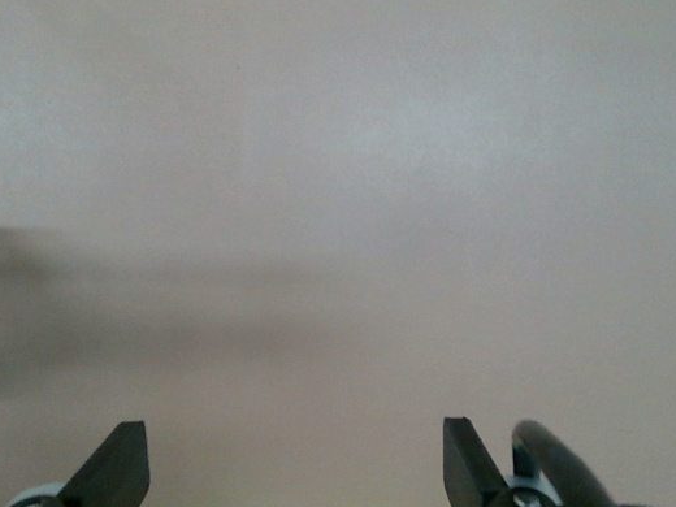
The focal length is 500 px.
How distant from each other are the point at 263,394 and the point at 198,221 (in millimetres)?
247

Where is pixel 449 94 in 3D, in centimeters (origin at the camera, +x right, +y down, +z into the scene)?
(13.9, -20.0, 62.6)

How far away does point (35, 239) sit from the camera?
65.0cm

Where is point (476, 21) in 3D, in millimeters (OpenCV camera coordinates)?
(171, -286, 613)

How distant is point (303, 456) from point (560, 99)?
1.895 feet

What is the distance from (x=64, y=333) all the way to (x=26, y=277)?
89mm

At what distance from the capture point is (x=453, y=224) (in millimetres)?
649

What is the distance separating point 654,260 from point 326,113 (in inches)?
18.22

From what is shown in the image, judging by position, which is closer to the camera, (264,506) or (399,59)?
(399,59)

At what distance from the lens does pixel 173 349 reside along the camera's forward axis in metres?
0.671

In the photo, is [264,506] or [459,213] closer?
[459,213]

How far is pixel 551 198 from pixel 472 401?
0.942ft

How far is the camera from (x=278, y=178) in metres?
0.641

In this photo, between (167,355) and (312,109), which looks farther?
(167,355)

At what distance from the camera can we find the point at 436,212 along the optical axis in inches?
25.48

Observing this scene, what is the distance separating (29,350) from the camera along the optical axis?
672 millimetres

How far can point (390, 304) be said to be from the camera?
26.13 inches

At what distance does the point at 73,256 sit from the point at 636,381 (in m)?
0.765

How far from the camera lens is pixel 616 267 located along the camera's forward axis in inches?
25.80

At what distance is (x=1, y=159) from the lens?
636 millimetres

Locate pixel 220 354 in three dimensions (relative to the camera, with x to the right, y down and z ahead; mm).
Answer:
(-157, 134, 672)
